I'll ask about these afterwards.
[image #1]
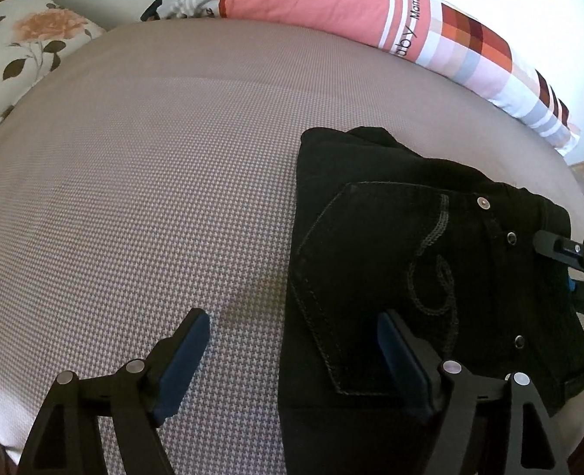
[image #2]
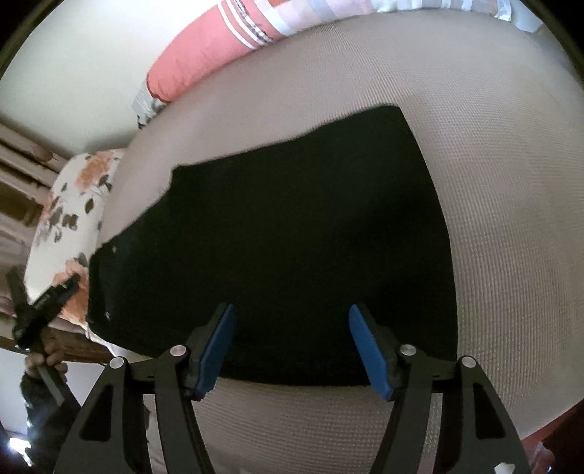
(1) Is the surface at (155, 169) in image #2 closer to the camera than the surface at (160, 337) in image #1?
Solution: no
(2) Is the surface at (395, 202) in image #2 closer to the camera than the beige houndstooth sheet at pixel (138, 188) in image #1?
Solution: yes
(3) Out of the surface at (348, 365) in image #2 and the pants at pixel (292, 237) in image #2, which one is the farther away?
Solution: the pants at pixel (292, 237) in image #2
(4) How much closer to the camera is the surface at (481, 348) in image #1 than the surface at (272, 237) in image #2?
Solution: 6.6 centimeters
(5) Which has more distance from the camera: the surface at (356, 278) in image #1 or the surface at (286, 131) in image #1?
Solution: the surface at (286, 131) in image #1
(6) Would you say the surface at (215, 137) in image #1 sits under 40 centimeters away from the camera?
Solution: yes
